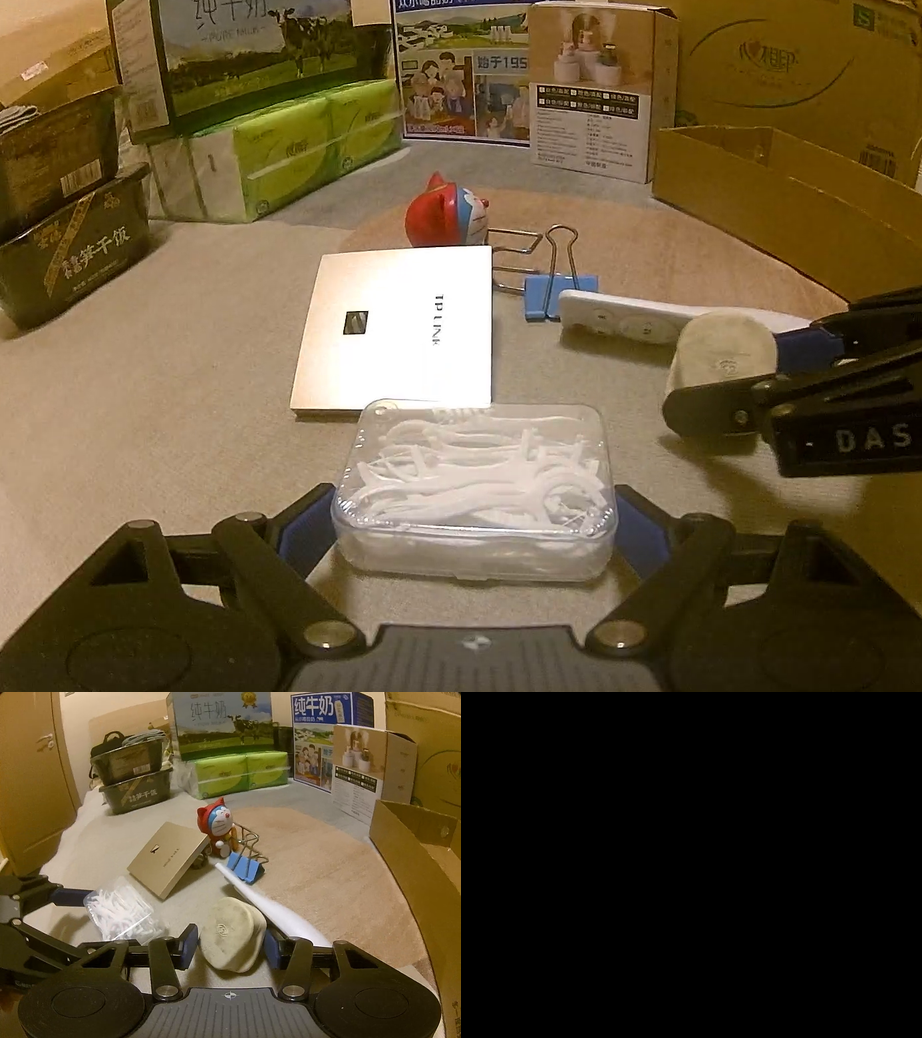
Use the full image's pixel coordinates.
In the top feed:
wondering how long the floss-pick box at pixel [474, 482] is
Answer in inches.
around 3.1 inches
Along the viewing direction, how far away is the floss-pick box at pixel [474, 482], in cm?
around 14.0 centimeters
